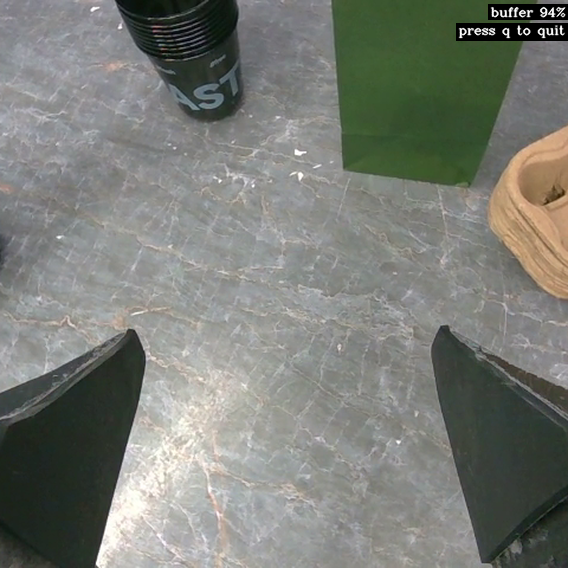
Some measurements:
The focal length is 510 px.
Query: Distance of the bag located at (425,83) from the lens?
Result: Its depth is about 33.1 cm.
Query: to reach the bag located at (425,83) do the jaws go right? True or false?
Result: True
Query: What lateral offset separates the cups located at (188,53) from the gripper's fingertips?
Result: For the cups located at (188,53): 7.7 cm to the left.
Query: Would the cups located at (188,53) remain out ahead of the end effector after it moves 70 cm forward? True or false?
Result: False
